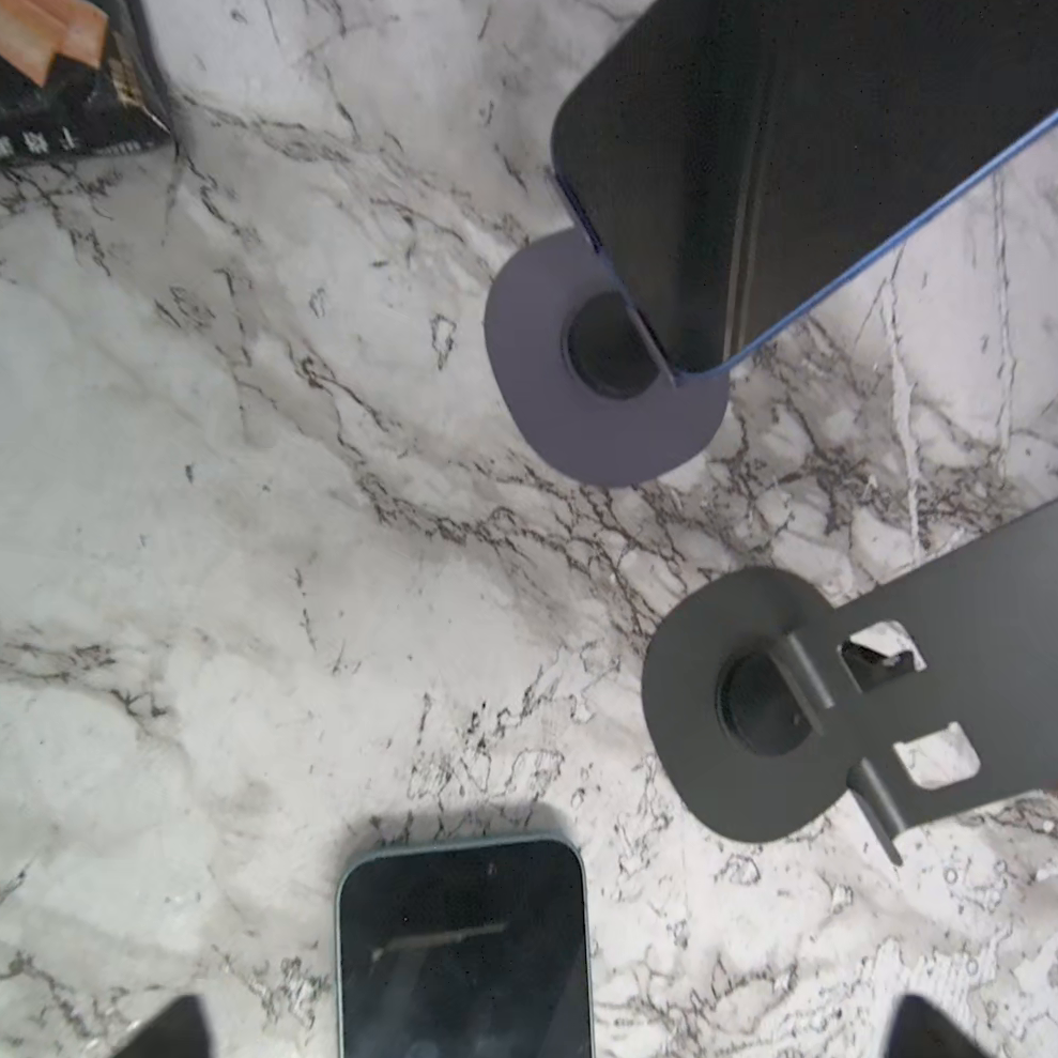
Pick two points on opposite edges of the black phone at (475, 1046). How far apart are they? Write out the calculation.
Real size ≈ 7.0 cm
Edge pixels: (340, 1052), (591, 1042)
Apparent size = √((591 − 340)² + (1052 − 1042)²) = 251 px
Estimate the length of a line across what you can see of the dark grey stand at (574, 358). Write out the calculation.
Real size ≈ 8.1 cm
Edge pixels: (494, 279), (681, 464)
Apparent size = √((681 − 494)² + (464 − 279)²) = 263 px
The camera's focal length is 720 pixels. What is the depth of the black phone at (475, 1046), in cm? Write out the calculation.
Distance from the camera = focal length × real size / apparent size = 720 × 7.0 / 251 = 20.1 cm
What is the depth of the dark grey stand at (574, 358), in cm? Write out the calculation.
Distance from the camera = focal length × real size / apparent size = 720 × 8.1 / 263 = 22.2 cm
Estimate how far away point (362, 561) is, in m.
0.210
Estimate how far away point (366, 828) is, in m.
0.205
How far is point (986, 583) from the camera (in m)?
0.155
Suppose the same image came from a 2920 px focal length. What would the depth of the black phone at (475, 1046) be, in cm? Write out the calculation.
Distance from the camera = focal length × real size / apparent size = 2920 × 7.0 / 251 = 81.4 cm
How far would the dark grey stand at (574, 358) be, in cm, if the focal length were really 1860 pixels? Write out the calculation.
Distance from the camera = focal length × real size / apparent size = 1860 × 8.1 / 263 = 57.3 cm
